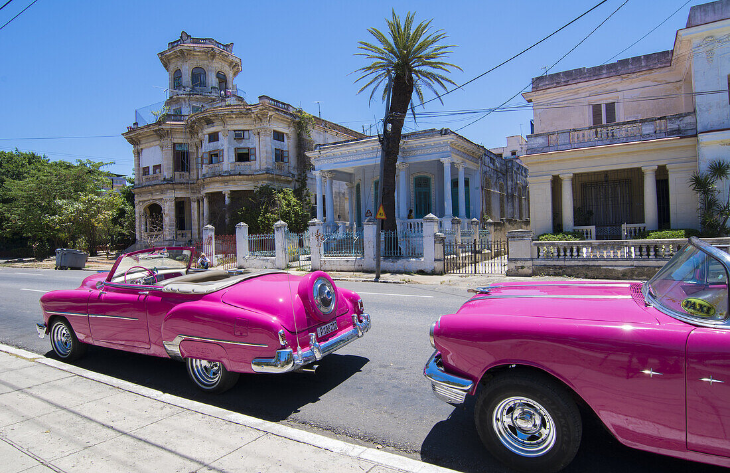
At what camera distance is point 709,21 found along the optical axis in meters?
14.6

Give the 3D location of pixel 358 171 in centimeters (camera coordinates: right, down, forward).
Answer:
(-43, -407, 2644)

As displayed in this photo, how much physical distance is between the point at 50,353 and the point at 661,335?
25.3 feet

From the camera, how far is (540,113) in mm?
20484

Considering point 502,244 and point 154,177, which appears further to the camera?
point 154,177

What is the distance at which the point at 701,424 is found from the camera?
236cm

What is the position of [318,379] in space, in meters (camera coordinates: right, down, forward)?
(-0.54, 1.66, 4.93)

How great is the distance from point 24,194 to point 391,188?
3227cm

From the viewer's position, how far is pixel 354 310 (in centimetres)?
523

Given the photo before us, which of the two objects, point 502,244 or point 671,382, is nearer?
point 671,382

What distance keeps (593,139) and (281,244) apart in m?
14.1

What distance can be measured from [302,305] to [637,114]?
65.8 feet

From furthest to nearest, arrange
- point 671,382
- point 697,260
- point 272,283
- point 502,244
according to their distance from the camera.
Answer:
point 502,244 → point 272,283 → point 697,260 → point 671,382

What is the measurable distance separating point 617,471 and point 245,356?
10.2 feet

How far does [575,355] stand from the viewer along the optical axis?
8.80 ft

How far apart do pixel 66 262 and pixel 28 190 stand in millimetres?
12614

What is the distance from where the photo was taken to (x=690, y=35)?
15078mm

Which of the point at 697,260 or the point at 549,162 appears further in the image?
the point at 549,162

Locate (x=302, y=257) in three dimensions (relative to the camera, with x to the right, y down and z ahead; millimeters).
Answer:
(-3056, 1030, 20922)

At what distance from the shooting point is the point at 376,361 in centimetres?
546

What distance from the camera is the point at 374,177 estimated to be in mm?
26000

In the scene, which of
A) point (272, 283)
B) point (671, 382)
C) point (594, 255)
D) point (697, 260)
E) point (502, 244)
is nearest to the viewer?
point (671, 382)

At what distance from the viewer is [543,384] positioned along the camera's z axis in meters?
2.80
